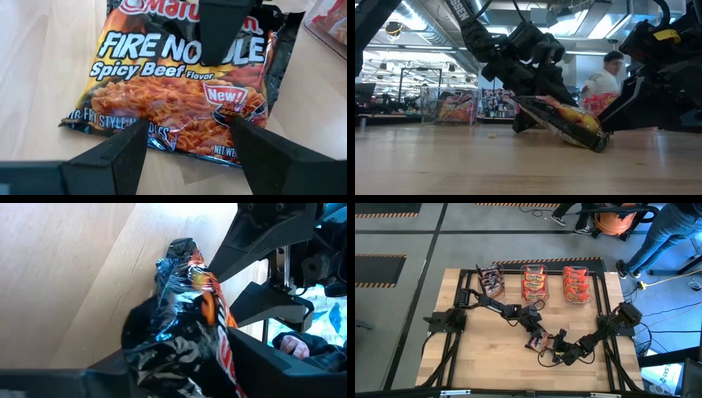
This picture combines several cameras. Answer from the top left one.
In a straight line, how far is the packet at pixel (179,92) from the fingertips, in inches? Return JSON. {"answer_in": 0.9}
